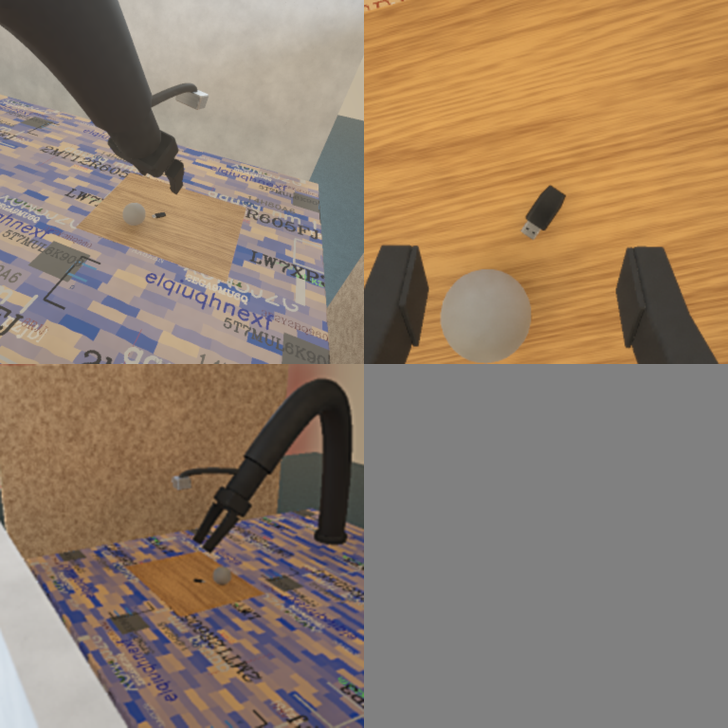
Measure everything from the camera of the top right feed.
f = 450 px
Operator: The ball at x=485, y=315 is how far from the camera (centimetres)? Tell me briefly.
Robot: I'd say 18.9 cm.
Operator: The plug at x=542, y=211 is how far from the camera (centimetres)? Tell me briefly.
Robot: I'd say 22.0 cm.
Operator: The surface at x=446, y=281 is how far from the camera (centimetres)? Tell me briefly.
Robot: I'd say 23.1 cm.
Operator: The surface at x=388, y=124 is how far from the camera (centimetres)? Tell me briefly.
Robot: I'd say 22.4 cm.
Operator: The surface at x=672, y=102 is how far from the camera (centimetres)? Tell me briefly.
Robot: I'd say 21.7 cm.
